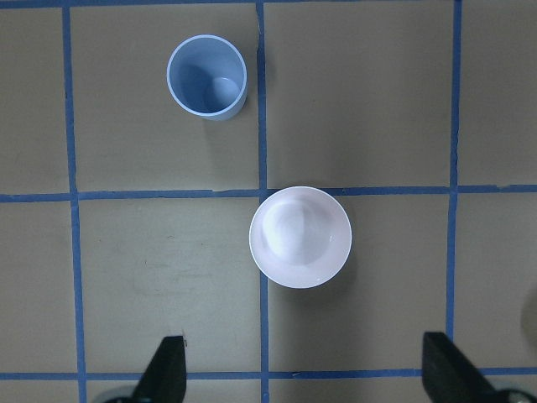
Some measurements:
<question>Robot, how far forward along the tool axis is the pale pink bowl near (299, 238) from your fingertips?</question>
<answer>33.6 centimeters</answer>
